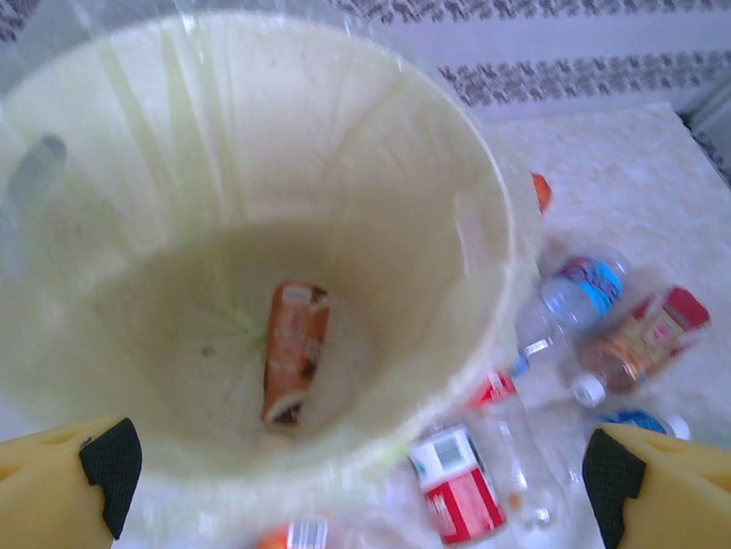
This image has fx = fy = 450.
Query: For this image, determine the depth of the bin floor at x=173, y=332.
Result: roughly 45 cm
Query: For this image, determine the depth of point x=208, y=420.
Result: roughly 44 cm
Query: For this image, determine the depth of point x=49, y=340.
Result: roughly 23 cm
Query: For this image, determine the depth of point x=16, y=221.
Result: roughly 23 cm
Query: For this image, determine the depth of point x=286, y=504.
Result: roughly 16 cm
